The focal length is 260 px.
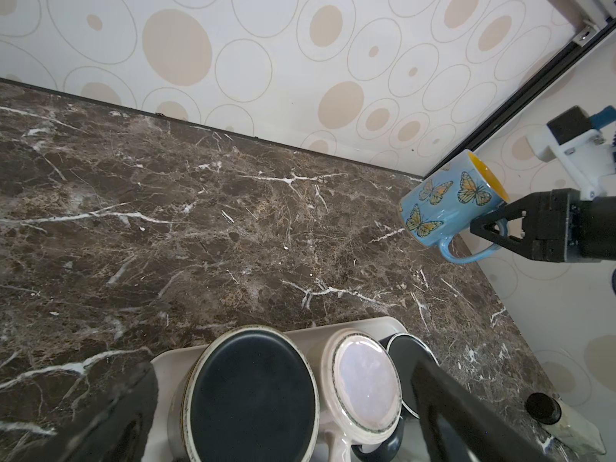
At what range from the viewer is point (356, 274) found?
46.2 centimetres

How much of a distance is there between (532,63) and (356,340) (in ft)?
2.471

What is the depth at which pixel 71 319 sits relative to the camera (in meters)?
0.237

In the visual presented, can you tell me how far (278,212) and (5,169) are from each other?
35.5 cm

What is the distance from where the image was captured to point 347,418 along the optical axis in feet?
0.663

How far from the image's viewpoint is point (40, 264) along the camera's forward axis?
0.809 ft

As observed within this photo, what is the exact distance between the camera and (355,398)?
214 millimetres

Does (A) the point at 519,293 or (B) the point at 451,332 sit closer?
(B) the point at 451,332

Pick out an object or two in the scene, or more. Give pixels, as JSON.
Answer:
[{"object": "handle", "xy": [459, 256]}]

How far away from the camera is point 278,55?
46.0 cm

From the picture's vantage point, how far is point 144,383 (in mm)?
81

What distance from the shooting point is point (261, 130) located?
566 millimetres

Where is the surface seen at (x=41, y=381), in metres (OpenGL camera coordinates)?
(-0.234, -0.124, -0.205)

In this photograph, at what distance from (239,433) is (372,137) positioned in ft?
2.145

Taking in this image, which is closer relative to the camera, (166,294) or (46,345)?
(46,345)

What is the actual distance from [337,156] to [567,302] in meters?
0.588

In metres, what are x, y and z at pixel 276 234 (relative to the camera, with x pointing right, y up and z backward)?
(-0.054, -0.005, -0.423)
